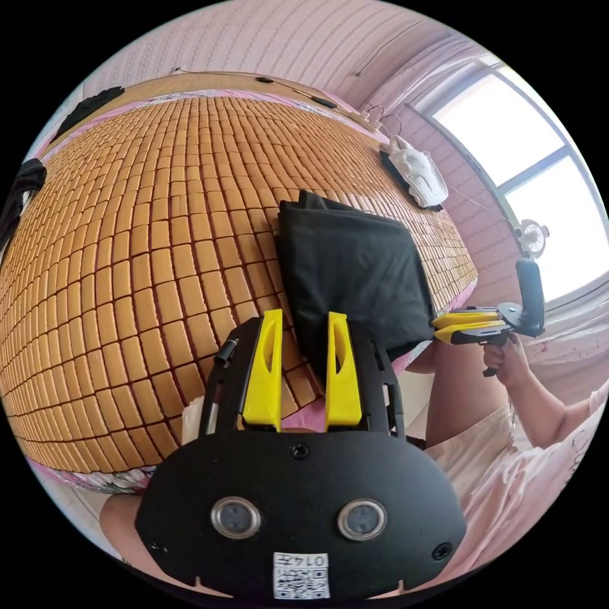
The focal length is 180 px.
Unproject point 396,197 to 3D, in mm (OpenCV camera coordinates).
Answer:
(264, -338, 436)

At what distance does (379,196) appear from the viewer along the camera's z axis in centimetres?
37.9

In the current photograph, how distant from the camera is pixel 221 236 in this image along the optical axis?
186mm

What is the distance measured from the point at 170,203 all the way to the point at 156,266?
95mm

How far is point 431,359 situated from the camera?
1.491ft

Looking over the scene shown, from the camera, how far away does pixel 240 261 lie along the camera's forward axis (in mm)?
189

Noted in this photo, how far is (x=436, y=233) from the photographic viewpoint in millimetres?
509

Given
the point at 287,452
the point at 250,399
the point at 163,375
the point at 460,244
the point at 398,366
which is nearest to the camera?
the point at 287,452

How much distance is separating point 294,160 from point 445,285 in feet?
1.59

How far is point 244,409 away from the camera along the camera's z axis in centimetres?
6.3

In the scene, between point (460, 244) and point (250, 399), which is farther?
point (460, 244)

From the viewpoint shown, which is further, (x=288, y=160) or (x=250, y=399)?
(x=288, y=160)

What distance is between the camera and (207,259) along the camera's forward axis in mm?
172

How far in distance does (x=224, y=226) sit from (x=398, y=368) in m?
0.34

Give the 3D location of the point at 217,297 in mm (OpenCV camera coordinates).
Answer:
(-92, -13, 167)

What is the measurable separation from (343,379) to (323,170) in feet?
1.35

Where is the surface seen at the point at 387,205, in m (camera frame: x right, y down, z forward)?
(0.202, -0.268, 0.384)

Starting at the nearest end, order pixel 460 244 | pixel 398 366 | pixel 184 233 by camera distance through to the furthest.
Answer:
pixel 184 233 → pixel 398 366 → pixel 460 244

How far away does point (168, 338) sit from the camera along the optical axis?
0.14m

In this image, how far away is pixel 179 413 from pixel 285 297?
163 mm

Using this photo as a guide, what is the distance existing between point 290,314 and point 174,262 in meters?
0.14

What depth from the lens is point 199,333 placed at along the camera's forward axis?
151 mm
